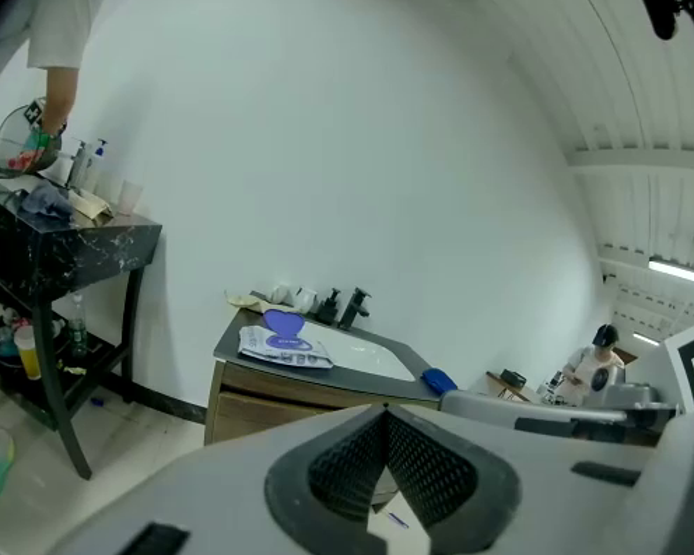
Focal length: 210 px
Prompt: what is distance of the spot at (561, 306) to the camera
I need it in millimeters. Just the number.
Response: 1517

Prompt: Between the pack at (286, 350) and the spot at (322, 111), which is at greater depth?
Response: spot at (322, 111)

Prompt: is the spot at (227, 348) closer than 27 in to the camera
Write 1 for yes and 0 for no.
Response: 1

